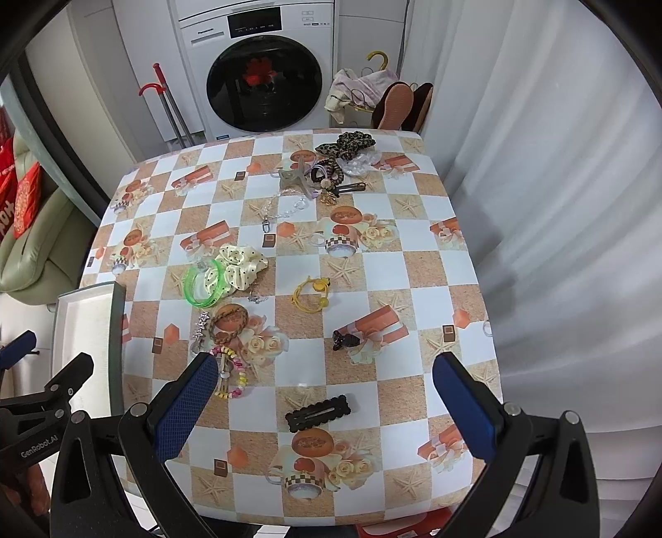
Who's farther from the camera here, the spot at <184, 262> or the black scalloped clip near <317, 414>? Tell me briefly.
The spot at <184, 262> sits farther back.

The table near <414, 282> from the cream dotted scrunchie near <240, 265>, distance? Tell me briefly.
I'd say 26.0 centimeters.

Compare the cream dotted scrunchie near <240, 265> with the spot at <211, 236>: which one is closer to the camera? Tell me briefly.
The cream dotted scrunchie near <240, 265> is the nearer one.

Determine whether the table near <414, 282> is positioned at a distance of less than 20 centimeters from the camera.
No.

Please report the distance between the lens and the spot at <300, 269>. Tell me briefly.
38.7 centimeters from the camera.

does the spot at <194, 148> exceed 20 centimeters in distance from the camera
Yes.

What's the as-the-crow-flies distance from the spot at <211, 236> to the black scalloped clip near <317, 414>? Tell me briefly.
Around 33.5 centimeters.

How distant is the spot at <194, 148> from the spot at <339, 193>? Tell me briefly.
That's roughly 39.9 centimeters.

